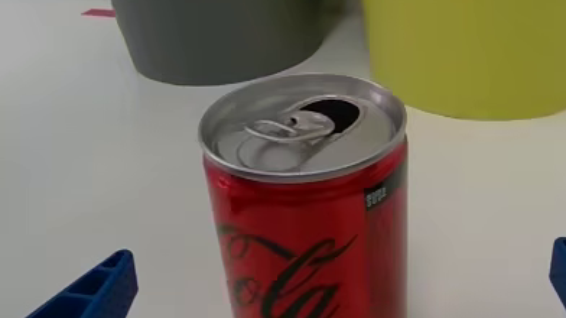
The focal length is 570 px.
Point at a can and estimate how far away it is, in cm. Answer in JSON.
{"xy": [309, 203], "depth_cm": 12.3}
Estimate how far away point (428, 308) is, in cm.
21.7
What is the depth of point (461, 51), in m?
0.327
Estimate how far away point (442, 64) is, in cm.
33.6
